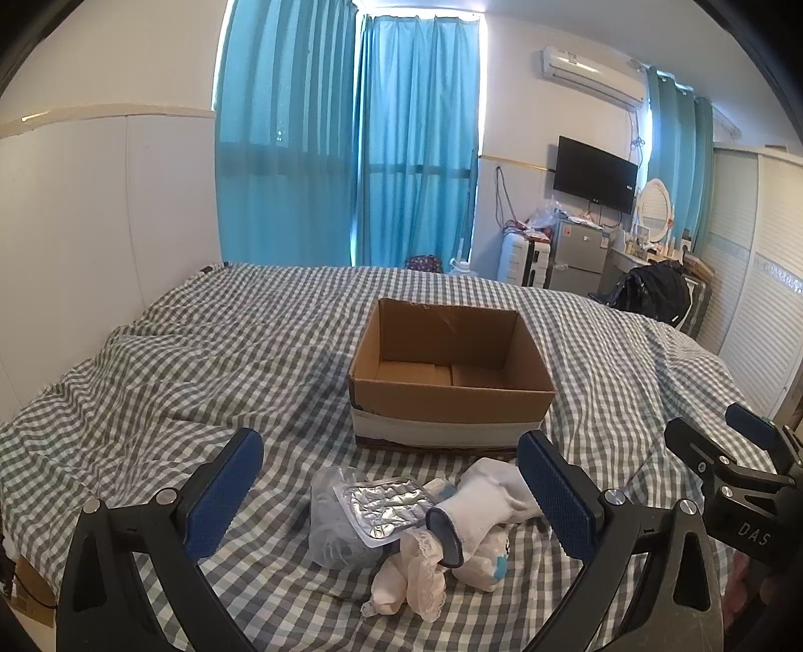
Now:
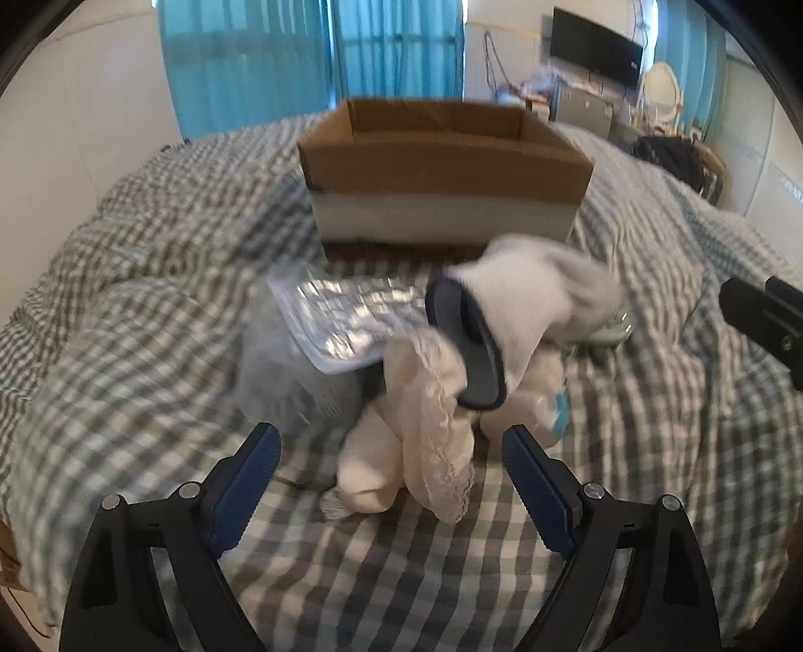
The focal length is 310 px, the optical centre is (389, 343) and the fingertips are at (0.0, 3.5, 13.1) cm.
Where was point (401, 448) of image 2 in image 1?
[406, 585]
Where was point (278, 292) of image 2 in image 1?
[340, 495]
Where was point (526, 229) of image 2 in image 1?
[501, 440]
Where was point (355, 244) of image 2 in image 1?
[378, 440]
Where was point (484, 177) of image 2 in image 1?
[473, 413]
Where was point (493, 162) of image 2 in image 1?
[479, 405]
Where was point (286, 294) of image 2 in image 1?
[345, 498]
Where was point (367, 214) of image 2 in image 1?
[389, 428]
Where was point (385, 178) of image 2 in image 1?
[405, 410]
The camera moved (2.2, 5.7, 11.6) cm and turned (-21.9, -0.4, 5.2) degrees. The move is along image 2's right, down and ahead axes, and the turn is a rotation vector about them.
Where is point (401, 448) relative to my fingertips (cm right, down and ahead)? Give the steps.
In image 1: (406, 585)
Lens distortion: too large to triangulate
Depth ~ 11.7 cm
Right of the camera = (x - centre x) * depth / focal length = (401 - 389) * 11.7 / 310 = 0.5 cm
Down from the camera = (y - centre y) * depth / focal length = (448 - 343) * 11.7 / 310 = 4.0 cm
Offset = (right, down, depth) - fingertips = (0.5, 4.0, 11.7) - (0.0, 3.5, 13.1) = (0.5, 0.5, -1.4) cm
Between the fingers? yes
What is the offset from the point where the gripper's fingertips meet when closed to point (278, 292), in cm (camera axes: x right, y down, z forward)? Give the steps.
In image 1: (340, 495)
Lens distortion: small
With the camera's turn undone = (340, 495) rotated by (21.9, 0.4, -5.2) degrees = (355, 369)
Disparity in x = 355 - 278 = 77 px
Pixels from centre = 355 - 389 = -34 px
Depth = (focal length * move right - pixels from centre * move ahead) / disparity = (310 * 2.2 - (-34) * 11.6) / 77 = (682 - (-394.4)) / 77 = 1076.4 / 77 = 14.0 cm
Right of the camera ~ -5.3 cm
Down from the camera ~ -2.5 cm
Offset = (right, down, depth) - fingertips = (-5.3, -2.5, 14.0) - (0.0, 3.5, 13.1) = (-5.3, -6.0, 0.9) cm
Between the fingers? no
